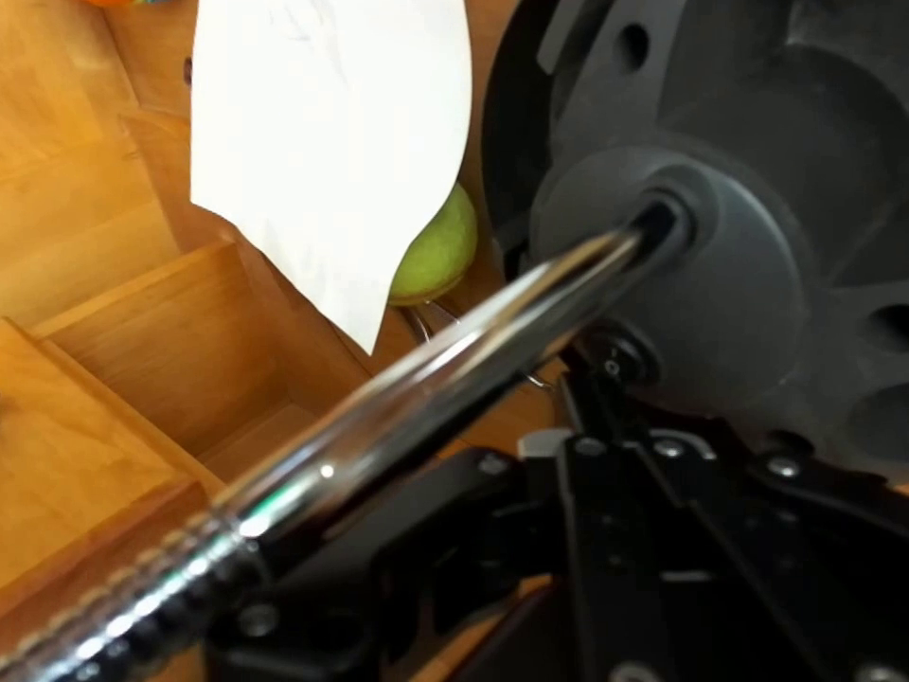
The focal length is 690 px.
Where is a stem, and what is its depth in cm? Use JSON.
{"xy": [435, 379], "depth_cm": 10.1}
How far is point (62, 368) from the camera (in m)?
0.336
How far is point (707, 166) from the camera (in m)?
0.133
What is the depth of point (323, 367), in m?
0.487
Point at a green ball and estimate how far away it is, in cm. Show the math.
Position in the image: (439, 250)
Endpoints: (411, 309), (470, 200)
Size in the image = sqrt((470 - 411)**2 + (309 - 200)**2) = 124 px
Actual size ~ 5.5 cm
Distance from the camera = focal length * actual size / size in the image = 690 * 5.5 / 124 = 30.6 cm
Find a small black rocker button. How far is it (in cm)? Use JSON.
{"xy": [620, 361], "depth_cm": 16.7}
